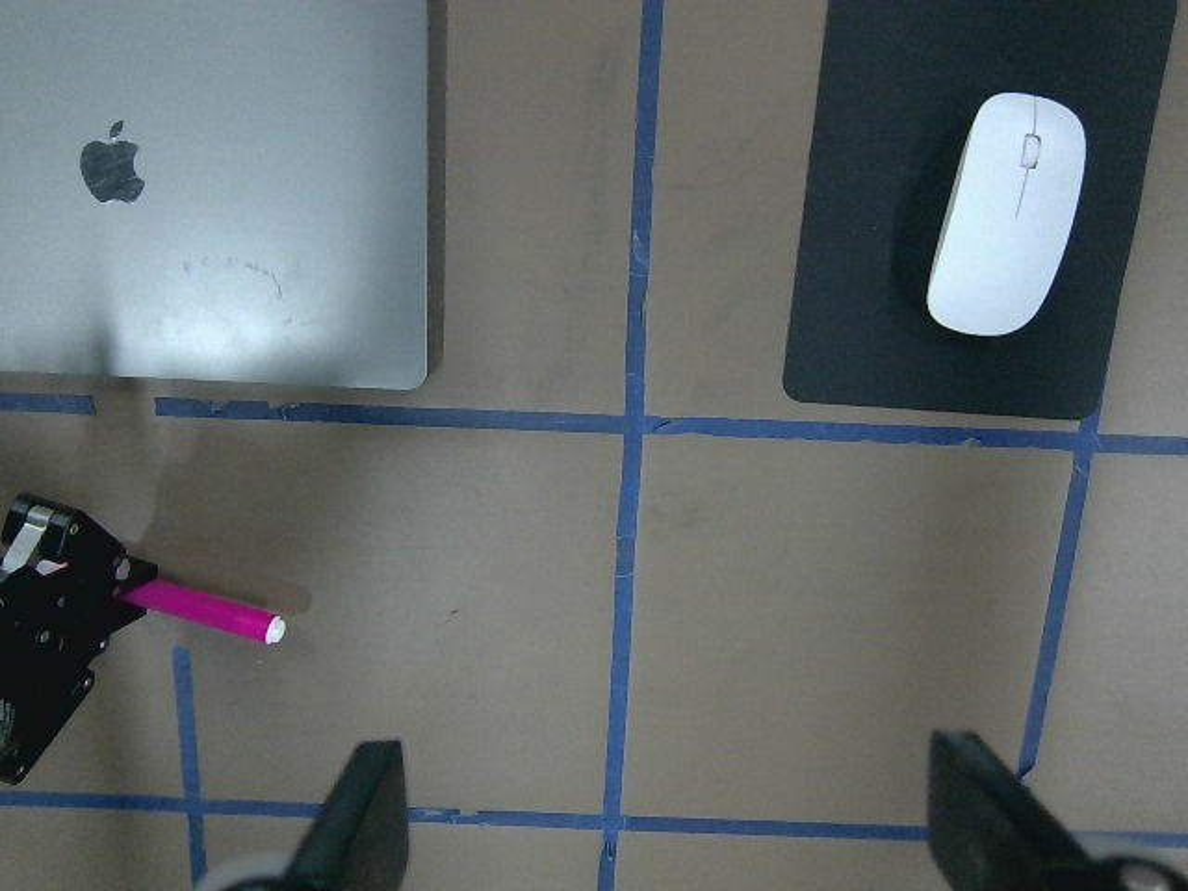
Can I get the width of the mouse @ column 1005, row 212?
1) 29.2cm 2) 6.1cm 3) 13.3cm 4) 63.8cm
2
